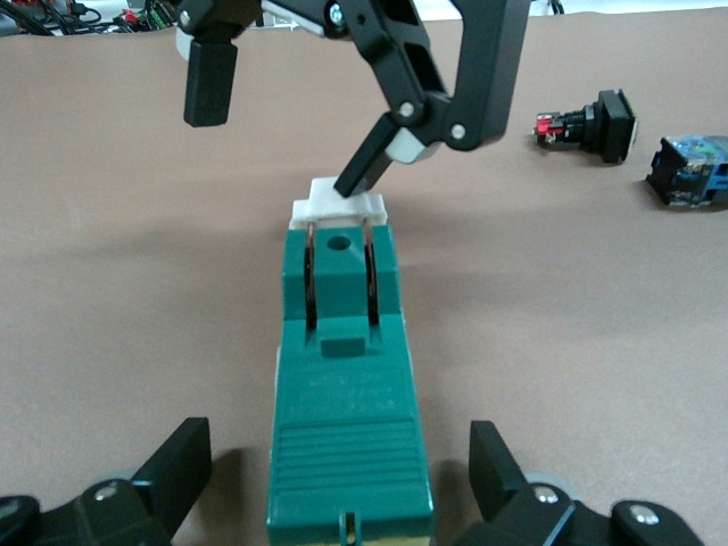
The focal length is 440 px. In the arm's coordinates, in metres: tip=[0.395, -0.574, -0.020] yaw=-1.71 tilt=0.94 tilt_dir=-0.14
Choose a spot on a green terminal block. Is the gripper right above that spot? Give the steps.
Green terminal block: pixel (349, 478)
Going straight down, the gripper lands at: (339, 444)
Gap right in the image ≈ 0.006 m
Gap up in the image ≈ -0.029 m
Image right, in the arm's axes = (cos(yaw), sin(yaw)) = (cos(-1.71), sin(-1.71)) = (-0.139, -0.990)
Image up, in the arm's axes = (-sin(yaw), cos(yaw)) = (0.990, -0.139)
Move = gap right × image right + gap up × image up = 0.006 × (-0.139, -0.990) + (-0.029) × (0.990, -0.139) = (-0.030, -0.002) m
Target = tip + move = (0.395, -0.574) + (-0.030, -0.002) = (0.365, -0.576) m
Length of the move = √((-0.030)² + (-0.002)²) = 0.030 m
Lined up (within 0.02 m)? 0.030 ≥ 0.02, so no
